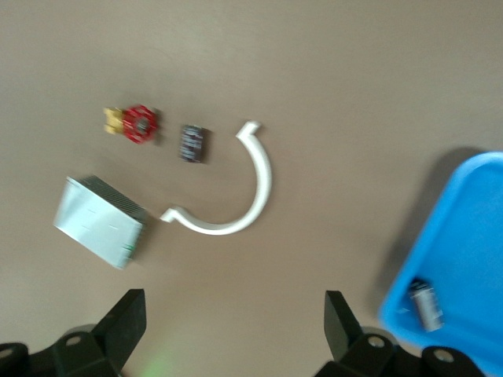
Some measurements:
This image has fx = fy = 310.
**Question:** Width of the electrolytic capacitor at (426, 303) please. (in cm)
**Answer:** About 2.5 cm.

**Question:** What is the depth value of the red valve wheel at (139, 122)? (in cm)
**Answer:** About 40.9 cm.

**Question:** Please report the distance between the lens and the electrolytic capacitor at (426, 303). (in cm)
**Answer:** About 38.0 cm.

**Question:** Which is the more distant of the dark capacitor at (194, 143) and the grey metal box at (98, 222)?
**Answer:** The grey metal box.

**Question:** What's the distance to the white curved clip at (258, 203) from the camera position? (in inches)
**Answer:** About 16.1 in.

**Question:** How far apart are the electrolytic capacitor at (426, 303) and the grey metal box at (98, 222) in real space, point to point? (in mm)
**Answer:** About 474 mm.

